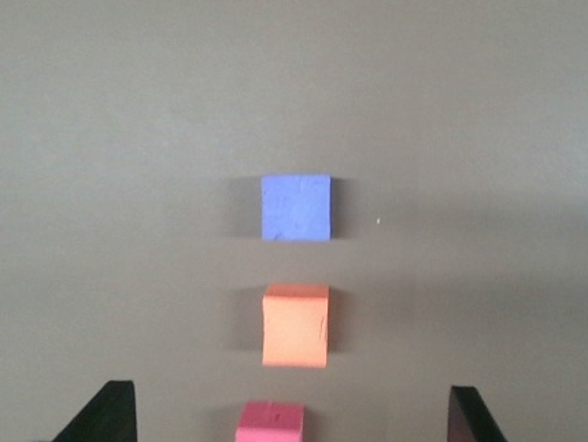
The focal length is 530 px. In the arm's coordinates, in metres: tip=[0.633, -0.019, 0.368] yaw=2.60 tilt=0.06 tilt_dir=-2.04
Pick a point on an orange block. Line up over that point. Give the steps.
Orange block: at (296, 308)
Where the gripper would land: (319, 267)
Error right in the picture ≈ -0.020 m
Error up in the picture ≈ -0.031 m
Picture right, in the arm's axes = (cos(yaw), sin(yaw)) = (cos(2.60), sin(2.60)) = (-0.857, 0.516)
Picture up, in the arm's axes = (-sin(yaw), cos(yaw)) = (-0.516, -0.857)
Move = error right × picture right + error up × picture up = -0.020 × (-0.857, 0.516) + (-0.031) × (-0.516, -0.857) = (0.033, 0.016) m
Goal = tip + move = (0.633, -0.019) + (0.033, 0.016) = (0.666, -0.003) m
Distance to move = √(0.033² + 0.016²) = 0.037 m
Lined up before the move (within 0.02 m)? 0.037 ≥ 0.02, so no
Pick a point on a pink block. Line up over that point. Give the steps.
Pink block: at (272, 427)
Where the gripper would land: (319, 267)
Error right in the picture ≈ -0.046 m
Error up in the picture ≈ -0.146 m
Picture right, in the arm's axes = (cos(yaw), sin(yaw)) = (cos(2.60), sin(2.60)) = (-0.857, 0.516)
Picture up, in the arm's axes = (-sin(yaw), cos(yaw)) = (-0.516, -0.857)
Move = error right × picture right + error up × picture up = -0.046 × (-0.857, 0.516) + (-0.146) × (-0.516, -0.857) = (0.115, 0.101) m
Goal = tip + move = (0.633, -0.019) + (0.115, 0.101) = (0.748, 0.082) m
Distance to move = √(0.115² + 0.101²) = 0.153 m
Lined up before the move (within 0.02 m)? 0.153 ≥ 0.02, so no
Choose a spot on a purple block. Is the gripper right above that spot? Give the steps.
Purple block: at (296, 201)
Where the gripper would land: (319, 267)
Error right in the picture ≈ -0.017 m
Error up in the picture ≈ 0.067 m
Picture right, in the arm's axes = (cos(yaw), sin(yaw)) = (cos(2.60), sin(2.60)) = (-0.857, 0.516)
Picture up, in the arm's axes = (-sin(yaw), cos(yaw)) = (-0.516, -0.857)
Move = error right × picture right + error up × picture up = -0.017 × (-0.857, 0.516) + 0.067 × (-0.516, -0.857) = (-0.020, -0.066) m
Goal = tip + move = (0.633, -0.019) + (-0.020, -0.066) = (0.613, -0.085) m
Distance to move = √((-0.020)² + (-0.066)²) = 0.069 m
Lined up (within 0.02 m)? 0.069 ≥ 0.02, so no
